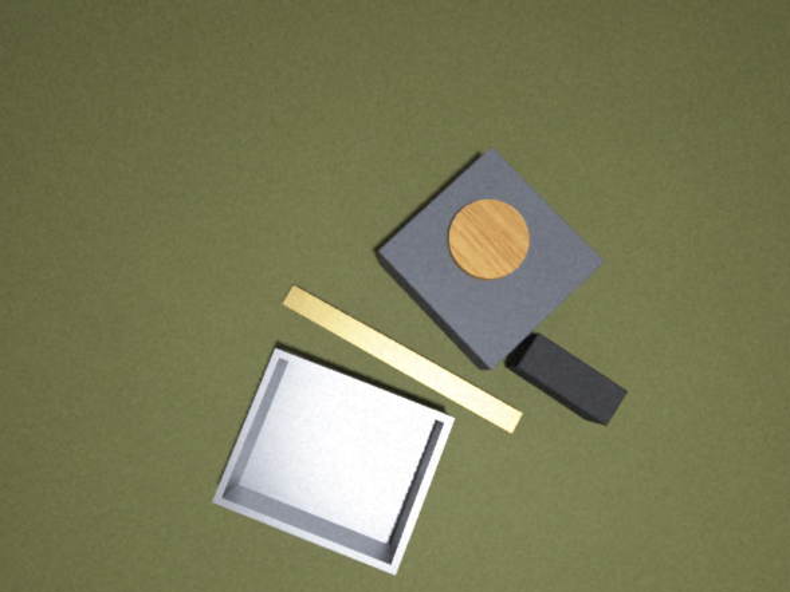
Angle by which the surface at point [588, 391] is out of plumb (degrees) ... 90
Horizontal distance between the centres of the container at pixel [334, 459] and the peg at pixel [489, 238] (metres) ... 0.146
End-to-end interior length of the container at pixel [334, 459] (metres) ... 0.098
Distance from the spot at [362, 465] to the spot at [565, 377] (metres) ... 0.129
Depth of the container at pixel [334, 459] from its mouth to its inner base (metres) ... 0.033
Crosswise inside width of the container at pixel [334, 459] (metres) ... 0.081
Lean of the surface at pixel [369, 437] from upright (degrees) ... 90
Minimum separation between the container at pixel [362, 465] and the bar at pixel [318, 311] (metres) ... 0.009
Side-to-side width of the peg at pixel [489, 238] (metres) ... 0.044
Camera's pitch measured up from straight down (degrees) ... 8
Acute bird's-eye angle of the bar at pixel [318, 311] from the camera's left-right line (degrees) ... 29
